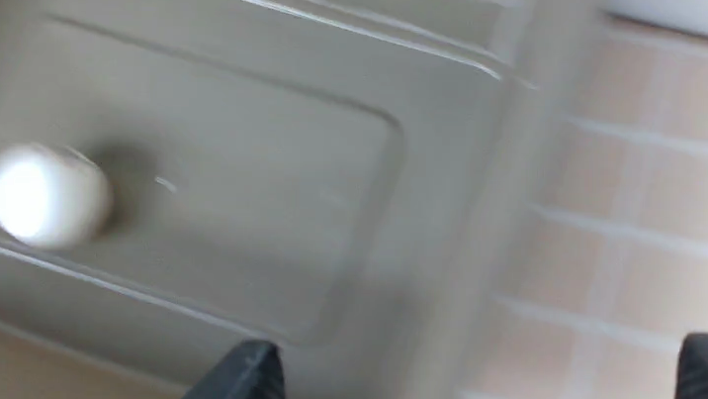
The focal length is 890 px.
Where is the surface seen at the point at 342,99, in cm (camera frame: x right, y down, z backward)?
(-0.5, -4.0, -36.3)

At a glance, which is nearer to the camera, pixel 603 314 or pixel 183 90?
pixel 603 314

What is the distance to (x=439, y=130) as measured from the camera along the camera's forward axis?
0.35 meters

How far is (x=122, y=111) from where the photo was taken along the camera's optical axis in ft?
1.26

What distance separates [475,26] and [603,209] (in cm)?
8.7

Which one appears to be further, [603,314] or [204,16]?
[204,16]

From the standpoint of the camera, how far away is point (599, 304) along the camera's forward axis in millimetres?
331

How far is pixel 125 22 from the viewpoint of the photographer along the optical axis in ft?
1.28

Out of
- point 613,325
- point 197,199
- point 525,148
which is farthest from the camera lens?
point 197,199

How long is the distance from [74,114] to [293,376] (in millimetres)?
144

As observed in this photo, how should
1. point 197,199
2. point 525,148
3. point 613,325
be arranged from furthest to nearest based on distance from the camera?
1. point 197,199
2. point 613,325
3. point 525,148

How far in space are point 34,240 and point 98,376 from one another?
59 millimetres

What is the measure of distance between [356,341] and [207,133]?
0.10 m

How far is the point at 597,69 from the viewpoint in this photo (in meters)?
0.34

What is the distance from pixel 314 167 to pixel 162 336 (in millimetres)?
89

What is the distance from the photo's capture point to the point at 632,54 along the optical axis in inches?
13.44

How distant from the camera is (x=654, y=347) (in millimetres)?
325

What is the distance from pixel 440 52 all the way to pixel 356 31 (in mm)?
36

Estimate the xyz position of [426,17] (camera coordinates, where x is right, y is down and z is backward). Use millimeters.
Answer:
(29, -73, -355)

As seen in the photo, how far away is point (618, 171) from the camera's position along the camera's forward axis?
0.34 metres

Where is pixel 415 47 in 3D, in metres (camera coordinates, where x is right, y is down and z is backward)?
(0.025, -0.062, -0.359)

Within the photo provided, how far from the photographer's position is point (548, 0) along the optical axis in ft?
0.93

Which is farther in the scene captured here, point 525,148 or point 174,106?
point 174,106
